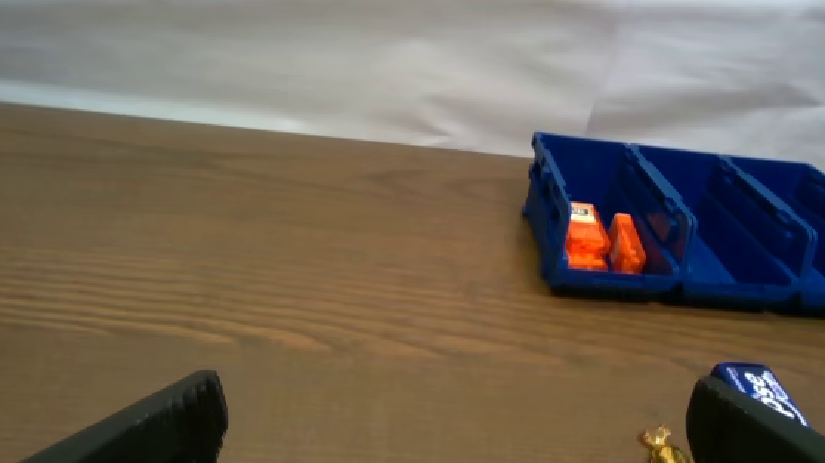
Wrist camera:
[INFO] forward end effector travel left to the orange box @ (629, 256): 296 millimeters
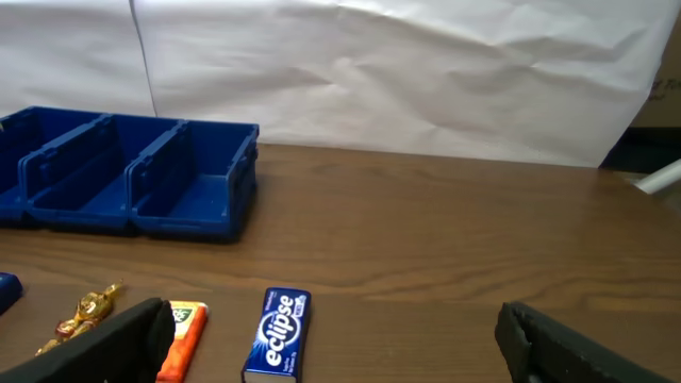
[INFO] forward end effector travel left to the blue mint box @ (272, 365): 76 millimeters
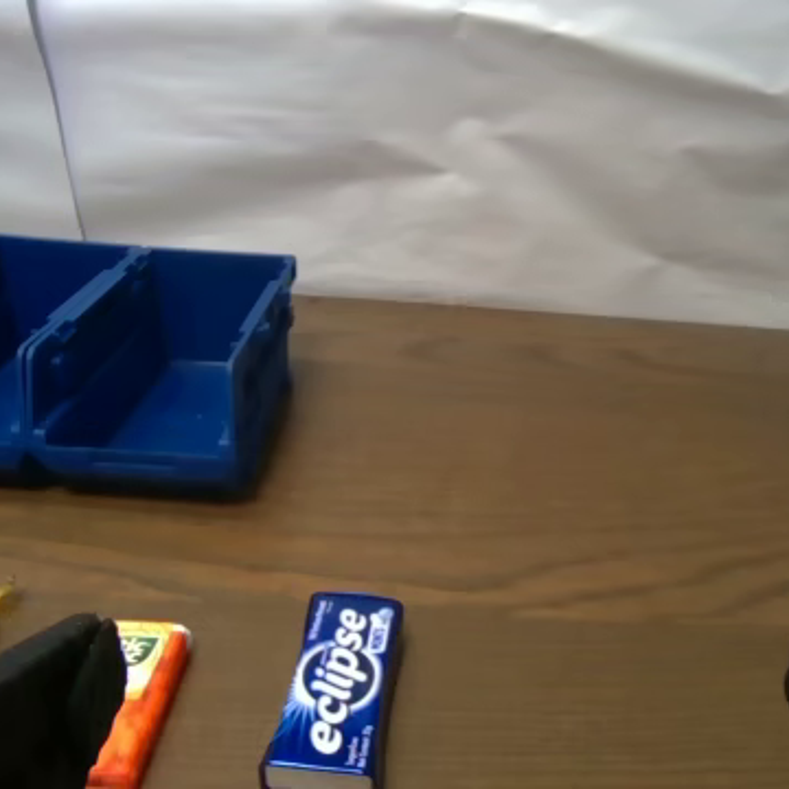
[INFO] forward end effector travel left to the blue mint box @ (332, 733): 84 millimeters
